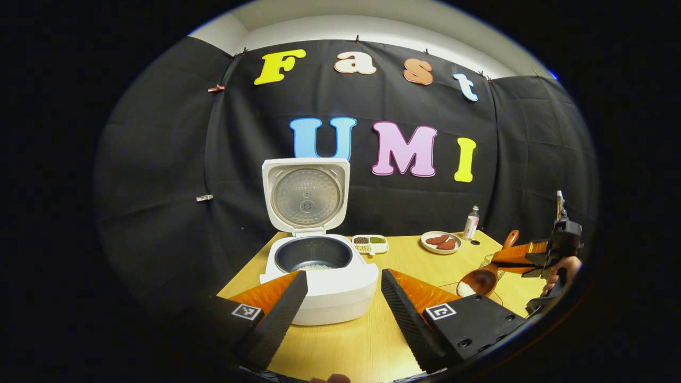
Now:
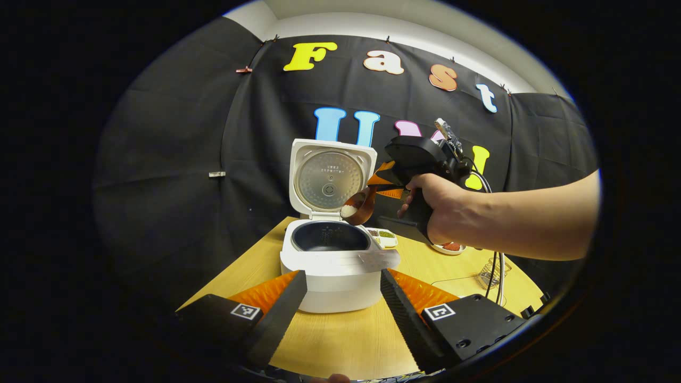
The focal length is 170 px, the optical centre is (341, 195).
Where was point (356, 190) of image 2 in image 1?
[335, 203]
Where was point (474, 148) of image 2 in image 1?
[459, 140]
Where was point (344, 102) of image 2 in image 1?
[318, 111]
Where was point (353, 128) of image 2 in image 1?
[330, 137]
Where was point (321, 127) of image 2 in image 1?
[298, 140]
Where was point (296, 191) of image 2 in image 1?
[274, 211]
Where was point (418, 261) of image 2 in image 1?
[412, 265]
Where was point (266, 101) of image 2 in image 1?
[242, 118]
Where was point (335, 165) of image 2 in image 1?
[308, 181]
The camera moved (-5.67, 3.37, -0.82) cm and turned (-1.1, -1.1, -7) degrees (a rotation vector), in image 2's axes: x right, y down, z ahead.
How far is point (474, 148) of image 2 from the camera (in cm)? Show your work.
Same point in image 1: (459, 140)
Lens distortion: too large to triangulate
Depth by eye ~ 69.9 cm
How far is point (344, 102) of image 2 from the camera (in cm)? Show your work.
Same point in image 1: (318, 111)
Lens distortion: too large to triangulate
Depth by eye ~ 74.2 cm
